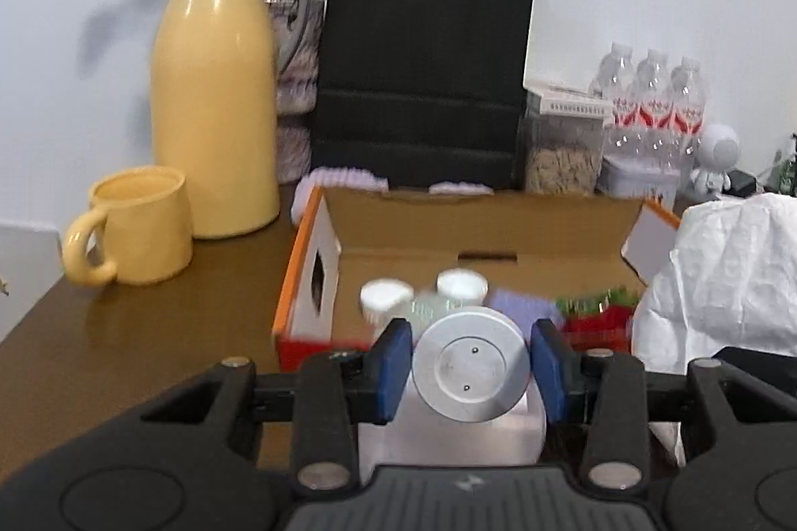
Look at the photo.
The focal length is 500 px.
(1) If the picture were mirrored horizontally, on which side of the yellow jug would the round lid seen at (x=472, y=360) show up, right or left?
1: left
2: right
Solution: 1
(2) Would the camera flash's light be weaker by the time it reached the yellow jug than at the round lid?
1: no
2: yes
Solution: 2
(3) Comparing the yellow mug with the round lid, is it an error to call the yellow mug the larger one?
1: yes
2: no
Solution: 2
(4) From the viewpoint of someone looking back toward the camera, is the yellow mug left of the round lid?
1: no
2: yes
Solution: 1
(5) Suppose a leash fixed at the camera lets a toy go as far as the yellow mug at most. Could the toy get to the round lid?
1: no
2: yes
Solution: 2
